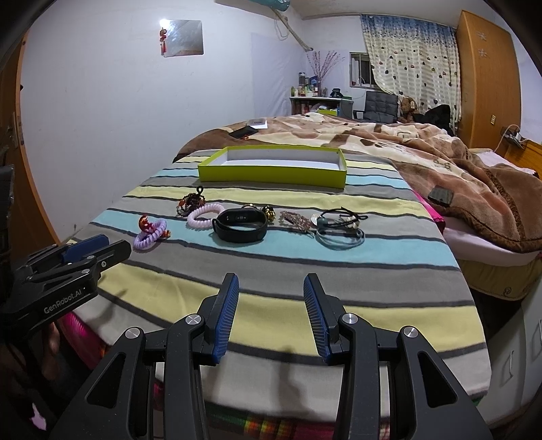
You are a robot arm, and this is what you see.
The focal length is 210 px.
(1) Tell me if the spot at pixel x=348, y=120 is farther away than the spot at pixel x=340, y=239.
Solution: Yes
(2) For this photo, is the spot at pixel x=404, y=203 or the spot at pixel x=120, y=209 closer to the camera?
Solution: Looks like the spot at pixel x=404, y=203.
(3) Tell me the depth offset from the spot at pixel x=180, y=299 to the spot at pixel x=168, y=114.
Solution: Roughly 119.9 cm.
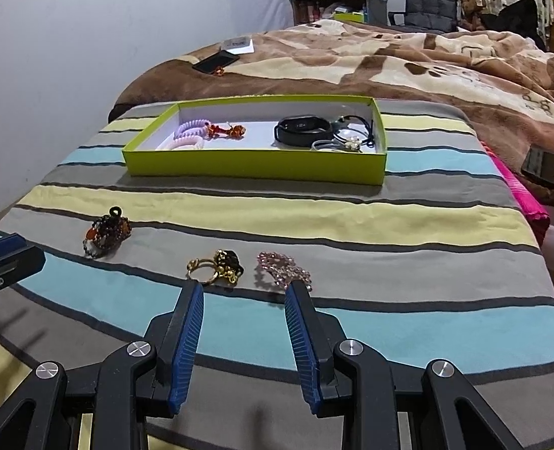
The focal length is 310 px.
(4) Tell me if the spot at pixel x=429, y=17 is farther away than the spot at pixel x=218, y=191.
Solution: Yes
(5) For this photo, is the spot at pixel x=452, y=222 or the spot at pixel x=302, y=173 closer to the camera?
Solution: Looks like the spot at pixel x=452, y=222.
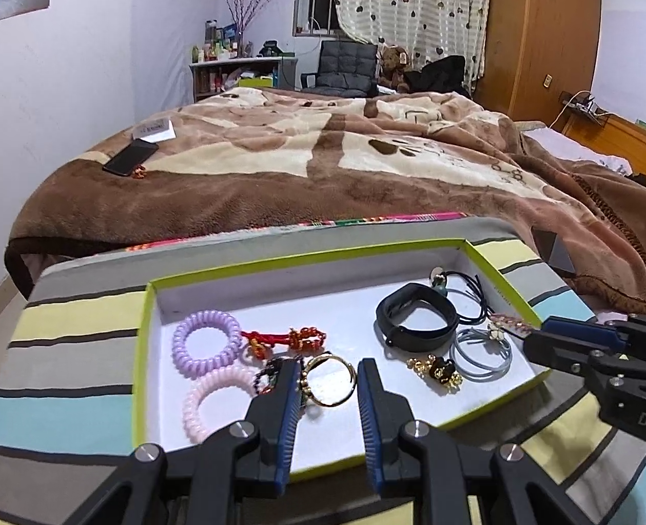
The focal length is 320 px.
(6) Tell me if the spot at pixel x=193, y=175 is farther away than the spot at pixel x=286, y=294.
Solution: Yes
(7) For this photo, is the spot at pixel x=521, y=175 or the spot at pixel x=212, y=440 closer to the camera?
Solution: Looks like the spot at pixel x=212, y=440.
